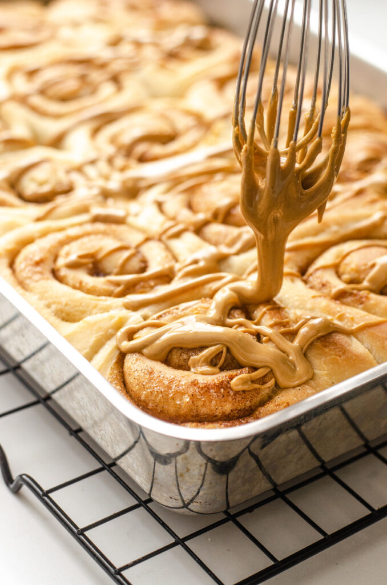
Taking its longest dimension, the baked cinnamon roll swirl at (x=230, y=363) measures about 110 mm.
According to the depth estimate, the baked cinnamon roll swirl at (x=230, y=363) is 426 mm from the camera.
